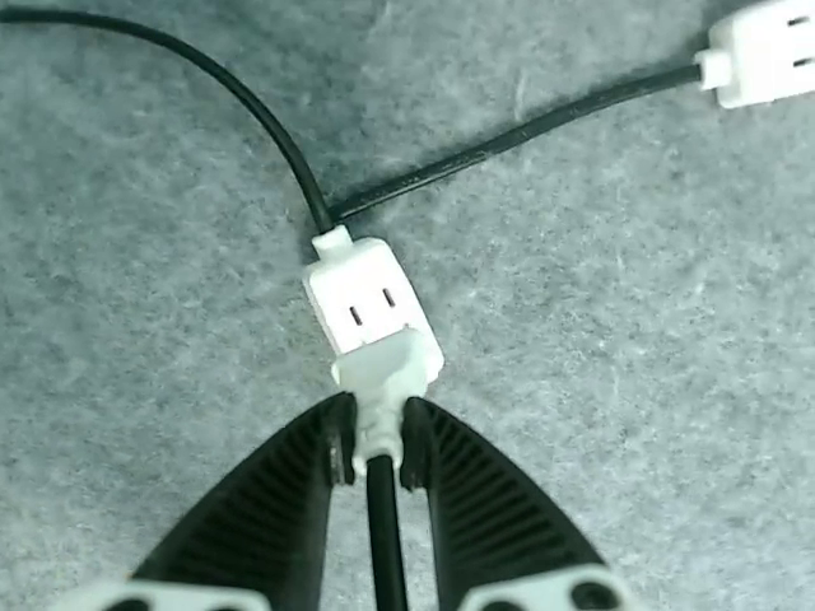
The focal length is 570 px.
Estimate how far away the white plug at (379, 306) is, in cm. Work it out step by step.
True size ≈ 3.0 cm
Opposite edges: (325, 331), (413, 291)
Size in the image = √((413 − 325)² + (331 − 291)²) = 97 px
Depth = focal length × true size ÷ size in the image = 570 × 3.0 ÷ 97 = 17.6 cm
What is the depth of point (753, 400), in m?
0.216
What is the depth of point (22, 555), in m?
0.213
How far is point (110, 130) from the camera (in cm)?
18.0
